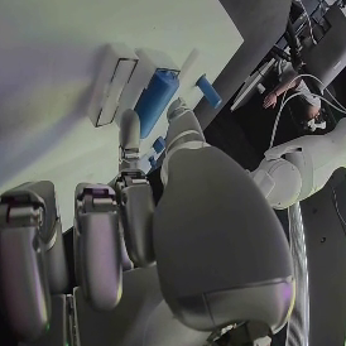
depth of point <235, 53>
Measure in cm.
30.0 cm
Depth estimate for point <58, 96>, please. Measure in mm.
91 mm
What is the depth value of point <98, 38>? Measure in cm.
8.4 cm
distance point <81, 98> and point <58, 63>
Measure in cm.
3.3 cm
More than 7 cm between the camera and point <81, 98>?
yes
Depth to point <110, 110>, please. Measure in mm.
127 mm
